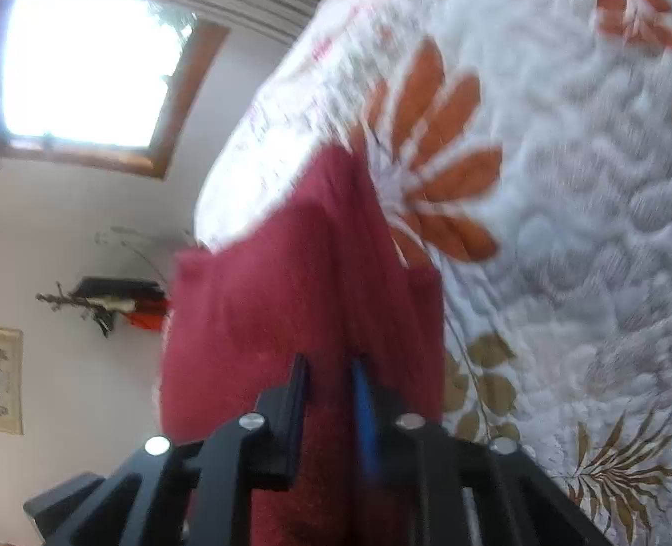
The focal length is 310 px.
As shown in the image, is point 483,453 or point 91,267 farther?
point 91,267

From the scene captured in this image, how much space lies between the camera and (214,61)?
128.1cm

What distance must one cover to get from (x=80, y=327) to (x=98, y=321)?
0.221 metres

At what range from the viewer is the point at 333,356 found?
0.364ft

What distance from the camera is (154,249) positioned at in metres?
2.514

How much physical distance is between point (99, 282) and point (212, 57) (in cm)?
168.1

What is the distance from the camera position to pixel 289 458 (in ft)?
0.209

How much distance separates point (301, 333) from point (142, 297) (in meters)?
2.342

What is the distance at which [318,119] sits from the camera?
59.0 cm

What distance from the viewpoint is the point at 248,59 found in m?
1.311

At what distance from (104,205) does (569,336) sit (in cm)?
280.5

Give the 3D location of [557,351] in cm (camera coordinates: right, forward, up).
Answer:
(8.8, 9.5, -2.9)

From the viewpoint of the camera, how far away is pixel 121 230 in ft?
7.407

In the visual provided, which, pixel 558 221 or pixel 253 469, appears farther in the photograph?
pixel 558 221

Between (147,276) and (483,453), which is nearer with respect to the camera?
(483,453)

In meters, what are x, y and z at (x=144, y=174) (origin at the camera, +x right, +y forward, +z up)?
(-1.394, 1.866, 0.750)

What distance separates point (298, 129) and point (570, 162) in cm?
66.6

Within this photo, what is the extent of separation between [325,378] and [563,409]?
0.098m

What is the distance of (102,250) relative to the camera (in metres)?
2.154

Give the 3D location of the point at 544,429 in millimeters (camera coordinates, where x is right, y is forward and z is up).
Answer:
(86, 92, -62)

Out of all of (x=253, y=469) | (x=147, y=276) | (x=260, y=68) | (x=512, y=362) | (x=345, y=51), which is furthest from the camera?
(x=147, y=276)

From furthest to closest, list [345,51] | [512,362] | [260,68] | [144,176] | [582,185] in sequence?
1. [144,176]
2. [260,68]
3. [345,51]
4. [512,362]
5. [582,185]

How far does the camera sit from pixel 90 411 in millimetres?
1614
